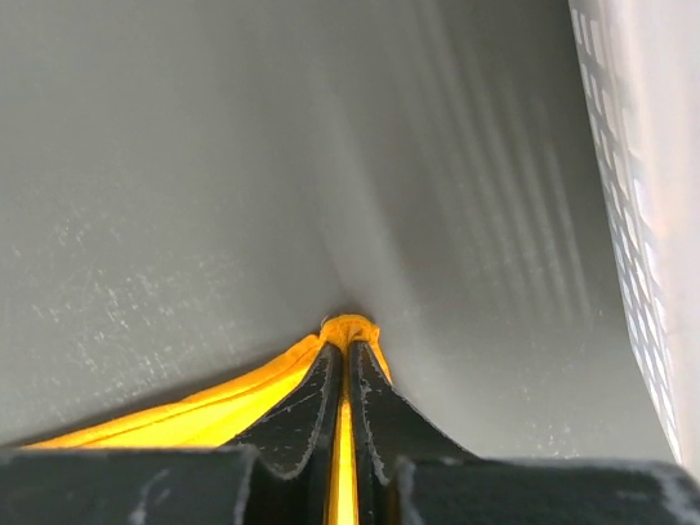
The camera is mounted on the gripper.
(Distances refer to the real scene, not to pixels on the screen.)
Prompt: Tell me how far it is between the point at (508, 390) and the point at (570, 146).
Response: 0.075 metres

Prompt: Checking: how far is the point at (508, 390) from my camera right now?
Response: 0.154 metres

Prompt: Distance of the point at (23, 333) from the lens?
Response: 0.142 metres

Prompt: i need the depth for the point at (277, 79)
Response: 0.118 metres

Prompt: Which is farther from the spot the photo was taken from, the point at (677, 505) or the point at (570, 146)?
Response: The point at (570, 146)

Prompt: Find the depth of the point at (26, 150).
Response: 0.122 metres

